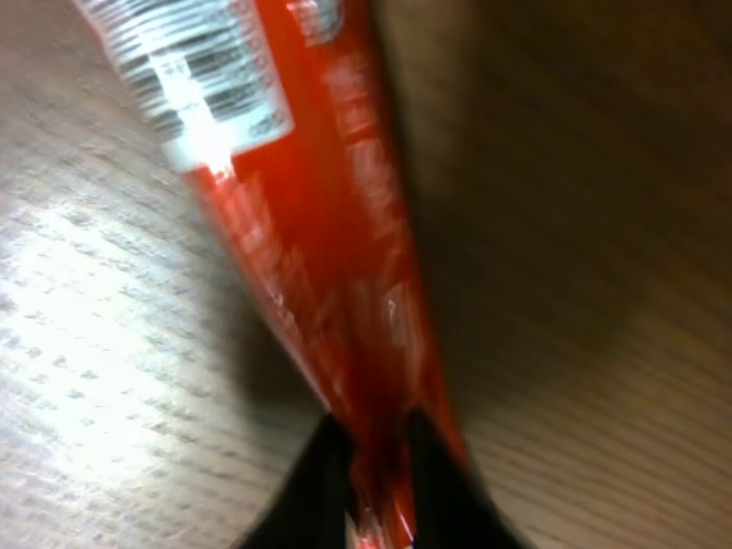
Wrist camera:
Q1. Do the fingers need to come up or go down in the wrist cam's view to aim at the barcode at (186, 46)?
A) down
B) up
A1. B

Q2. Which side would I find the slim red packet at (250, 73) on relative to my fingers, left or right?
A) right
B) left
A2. B

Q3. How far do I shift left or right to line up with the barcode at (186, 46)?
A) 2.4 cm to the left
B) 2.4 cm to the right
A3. A

